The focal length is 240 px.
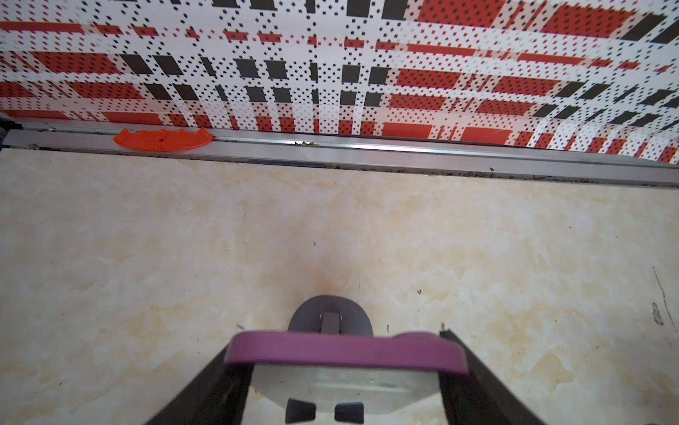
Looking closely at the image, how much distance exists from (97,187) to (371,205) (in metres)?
0.304

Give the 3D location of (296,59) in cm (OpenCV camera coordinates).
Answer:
(-4.9, -14.4, 24.4)

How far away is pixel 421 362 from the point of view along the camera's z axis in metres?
0.064

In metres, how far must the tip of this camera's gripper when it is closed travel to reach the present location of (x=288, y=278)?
0.161

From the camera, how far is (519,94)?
0.285m

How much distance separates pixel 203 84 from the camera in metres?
0.269

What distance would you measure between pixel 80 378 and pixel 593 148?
648mm

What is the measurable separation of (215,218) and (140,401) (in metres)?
0.157

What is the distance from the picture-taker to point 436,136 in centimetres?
34.4

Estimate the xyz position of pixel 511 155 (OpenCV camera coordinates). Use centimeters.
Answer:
(24.0, -7.4, 34.3)

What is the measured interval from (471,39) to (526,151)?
20.0 centimetres

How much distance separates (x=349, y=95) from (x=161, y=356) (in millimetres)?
312

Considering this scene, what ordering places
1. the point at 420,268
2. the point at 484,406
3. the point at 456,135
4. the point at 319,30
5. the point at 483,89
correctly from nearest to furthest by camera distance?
the point at 484,406 → the point at 319,30 → the point at 420,268 → the point at 483,89 → the point at 456,135

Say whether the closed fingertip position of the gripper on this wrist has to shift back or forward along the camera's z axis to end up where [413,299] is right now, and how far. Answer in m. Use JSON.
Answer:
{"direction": "forward", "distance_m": 0.153}

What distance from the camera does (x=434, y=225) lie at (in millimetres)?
277

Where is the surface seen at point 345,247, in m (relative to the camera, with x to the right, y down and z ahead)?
(0.001, 0.038, 0.260)

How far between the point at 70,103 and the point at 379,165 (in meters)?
0.381

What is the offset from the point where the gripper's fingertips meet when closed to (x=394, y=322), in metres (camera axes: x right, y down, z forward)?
(0.051, 0.053, 0.144)

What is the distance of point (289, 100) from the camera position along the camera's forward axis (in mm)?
294

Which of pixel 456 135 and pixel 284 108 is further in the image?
pixel 456 135

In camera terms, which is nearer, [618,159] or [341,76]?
[341,76]

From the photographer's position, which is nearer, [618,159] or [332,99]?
[332,99]

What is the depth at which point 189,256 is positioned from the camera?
9.62 inches

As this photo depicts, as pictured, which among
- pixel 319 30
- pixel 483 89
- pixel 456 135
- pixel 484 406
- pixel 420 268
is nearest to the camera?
pixel 484 406

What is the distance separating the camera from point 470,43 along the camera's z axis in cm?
22.8

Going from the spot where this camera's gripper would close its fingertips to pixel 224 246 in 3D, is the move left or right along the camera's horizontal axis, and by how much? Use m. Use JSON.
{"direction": "left", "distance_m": 0.125}

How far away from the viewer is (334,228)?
10.47 inches
